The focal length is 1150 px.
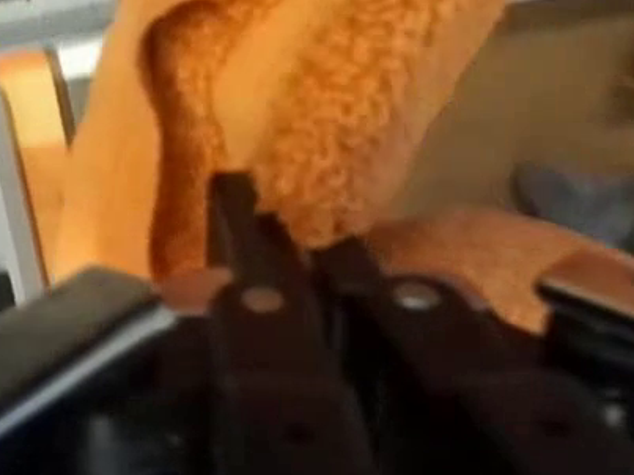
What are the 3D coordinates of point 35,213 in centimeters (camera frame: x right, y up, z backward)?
(-11.6, 1.0, -46.6)

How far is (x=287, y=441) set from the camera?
0.10m

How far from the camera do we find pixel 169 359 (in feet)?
0.40

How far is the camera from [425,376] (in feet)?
0.38

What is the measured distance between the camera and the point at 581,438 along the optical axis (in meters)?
0.10

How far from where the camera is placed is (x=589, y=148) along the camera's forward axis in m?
0.46

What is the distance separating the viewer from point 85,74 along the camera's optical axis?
0.46 metres

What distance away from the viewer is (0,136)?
1.489 ft

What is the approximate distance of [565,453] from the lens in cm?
9.8

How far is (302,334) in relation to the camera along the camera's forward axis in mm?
117
